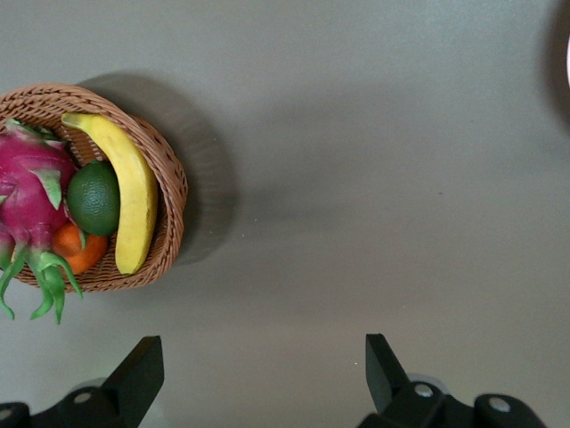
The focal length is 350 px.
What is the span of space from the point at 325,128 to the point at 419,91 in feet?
0.31

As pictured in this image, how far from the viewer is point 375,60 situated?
31.8 cm

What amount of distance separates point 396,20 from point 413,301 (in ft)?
0.99

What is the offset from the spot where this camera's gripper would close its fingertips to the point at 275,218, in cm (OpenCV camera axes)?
(-0.3, -5.7, 24.9)

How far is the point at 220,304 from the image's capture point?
0.49m

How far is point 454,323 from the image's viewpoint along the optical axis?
412mm

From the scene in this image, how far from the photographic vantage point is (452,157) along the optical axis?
1.101 ft

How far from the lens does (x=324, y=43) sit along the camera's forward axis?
1.056ft

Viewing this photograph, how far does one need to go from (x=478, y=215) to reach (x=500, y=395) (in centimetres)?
29.3

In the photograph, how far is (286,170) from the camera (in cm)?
38.4

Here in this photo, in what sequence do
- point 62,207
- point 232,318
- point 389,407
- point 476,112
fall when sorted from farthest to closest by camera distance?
point 232,318 > point 62,207 > point 476,112 > point 389,407

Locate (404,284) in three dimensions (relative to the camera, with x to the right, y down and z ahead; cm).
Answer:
(13.9, 8.2, 40.7)

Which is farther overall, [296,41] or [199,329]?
[199,329]

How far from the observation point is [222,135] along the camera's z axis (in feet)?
1.27

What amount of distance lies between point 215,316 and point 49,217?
0.25 m

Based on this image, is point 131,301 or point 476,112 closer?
point 476,112

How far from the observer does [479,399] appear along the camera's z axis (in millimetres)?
98

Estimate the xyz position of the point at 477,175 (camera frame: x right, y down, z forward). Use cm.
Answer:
(18.7, -4.0, 33.7)

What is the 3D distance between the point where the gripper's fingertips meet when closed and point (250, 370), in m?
0.42

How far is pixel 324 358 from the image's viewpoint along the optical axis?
1.601ft

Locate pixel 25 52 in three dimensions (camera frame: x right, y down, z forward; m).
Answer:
(-0.307, -0.192, 0.402)

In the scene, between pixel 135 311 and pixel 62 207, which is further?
pixel 135 311

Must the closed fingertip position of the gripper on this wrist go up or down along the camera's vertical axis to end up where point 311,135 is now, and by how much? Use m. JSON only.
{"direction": "up", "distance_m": 0.144}

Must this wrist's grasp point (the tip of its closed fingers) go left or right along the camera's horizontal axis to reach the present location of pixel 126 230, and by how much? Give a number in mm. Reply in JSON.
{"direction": "left", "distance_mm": 171}

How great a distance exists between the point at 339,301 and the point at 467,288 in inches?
5.87

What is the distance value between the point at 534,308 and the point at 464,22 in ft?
1.01

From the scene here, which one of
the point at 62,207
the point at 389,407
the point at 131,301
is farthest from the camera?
the point at 131,301
